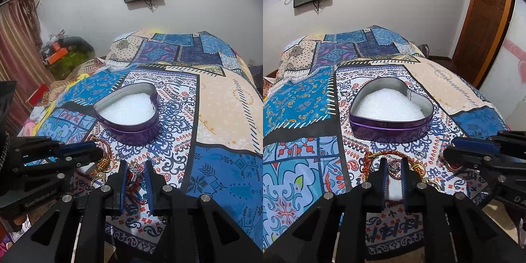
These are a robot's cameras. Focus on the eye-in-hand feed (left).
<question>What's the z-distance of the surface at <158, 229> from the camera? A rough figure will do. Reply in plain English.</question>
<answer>The camera is separated from the surface at <158, 229> by 7 centimetres.</answer>
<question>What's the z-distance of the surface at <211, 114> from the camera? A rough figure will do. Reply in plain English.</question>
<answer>The camera is separated from the surface at <211, 114> by 17 centimetres.</answer>
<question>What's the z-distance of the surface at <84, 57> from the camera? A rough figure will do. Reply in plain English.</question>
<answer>The camera is separated from the surface at <84, 57> by 151 centimetres.</answer>
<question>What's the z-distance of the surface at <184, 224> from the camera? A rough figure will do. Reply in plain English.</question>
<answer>The camera is separated from the surface at <184, 224> by 5 centimetres.</answer>
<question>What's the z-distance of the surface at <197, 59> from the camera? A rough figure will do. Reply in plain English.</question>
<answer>The camera is separated from the surface at <197, 59> by 43 centimetres.</answer>
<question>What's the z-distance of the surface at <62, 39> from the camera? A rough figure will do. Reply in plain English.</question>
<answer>The camera is separated from the surface at <62, 39> by 113 centimetres.</answer>
